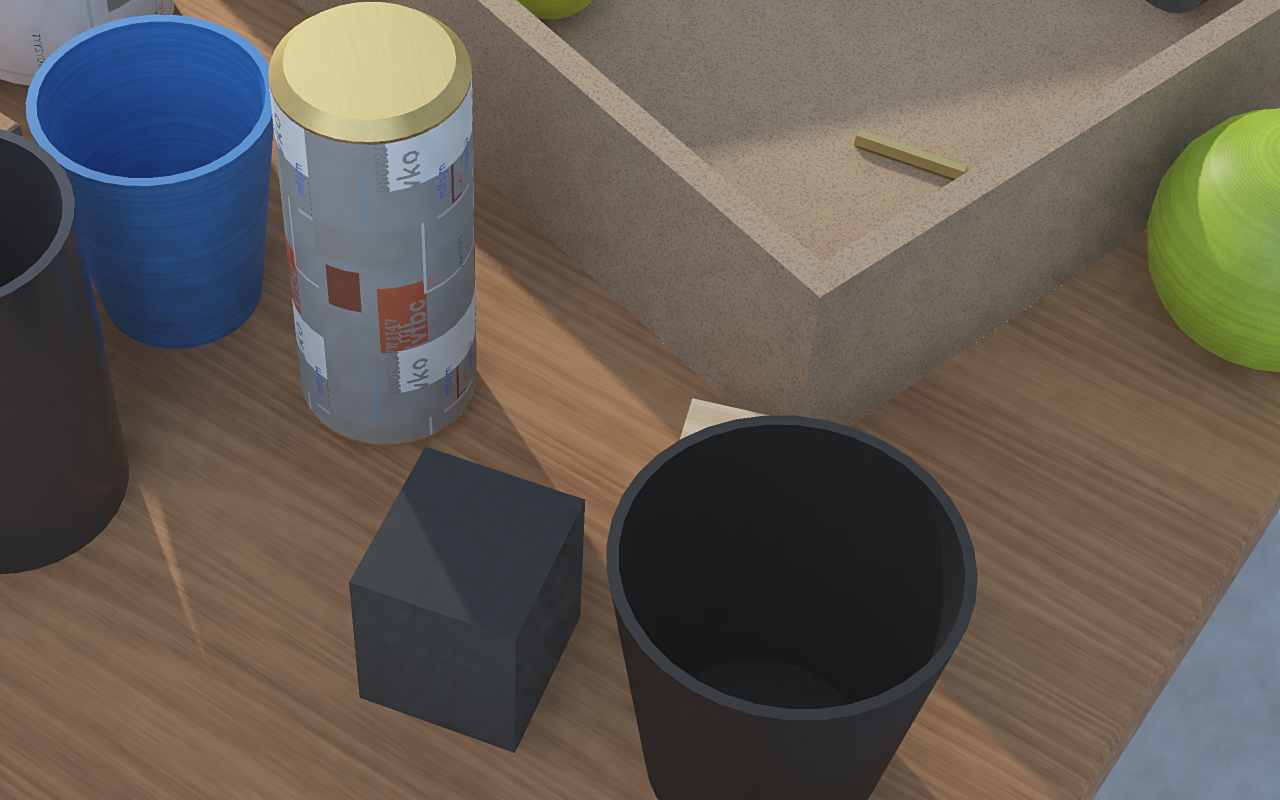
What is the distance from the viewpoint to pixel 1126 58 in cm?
81.6

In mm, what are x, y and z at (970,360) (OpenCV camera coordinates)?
(103, -12, 728)

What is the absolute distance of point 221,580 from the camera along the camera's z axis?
66.4cm

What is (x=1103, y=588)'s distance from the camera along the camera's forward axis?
0.68 meters

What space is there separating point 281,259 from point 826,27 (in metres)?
0.21

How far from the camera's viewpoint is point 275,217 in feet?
2.47

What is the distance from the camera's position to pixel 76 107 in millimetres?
691

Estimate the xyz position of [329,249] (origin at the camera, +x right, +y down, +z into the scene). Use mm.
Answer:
(-84, -41, 629)

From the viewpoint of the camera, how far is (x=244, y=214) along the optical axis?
2.232 feet

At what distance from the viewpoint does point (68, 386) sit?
0.62 m

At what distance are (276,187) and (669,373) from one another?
148mm

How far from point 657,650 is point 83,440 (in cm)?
19.0

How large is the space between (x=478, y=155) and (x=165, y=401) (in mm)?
136

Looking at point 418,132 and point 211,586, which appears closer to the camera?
point 418,132

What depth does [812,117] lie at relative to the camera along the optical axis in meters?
0.79

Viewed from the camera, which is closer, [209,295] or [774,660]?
[774,660]

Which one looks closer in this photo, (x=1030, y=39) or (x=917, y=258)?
(x=917, y=258)
